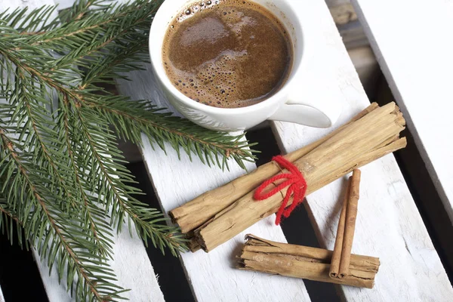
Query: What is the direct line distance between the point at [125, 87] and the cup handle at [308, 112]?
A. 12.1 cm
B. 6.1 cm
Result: A.
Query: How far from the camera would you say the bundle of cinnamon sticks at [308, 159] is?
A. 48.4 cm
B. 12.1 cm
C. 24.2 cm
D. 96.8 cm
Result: A.
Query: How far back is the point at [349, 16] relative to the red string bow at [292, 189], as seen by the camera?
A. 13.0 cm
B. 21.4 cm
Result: A.
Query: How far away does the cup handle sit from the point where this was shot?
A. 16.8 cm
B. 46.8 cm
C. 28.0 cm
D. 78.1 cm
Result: B.
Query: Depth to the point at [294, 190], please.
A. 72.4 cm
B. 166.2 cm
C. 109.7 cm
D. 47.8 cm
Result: D.
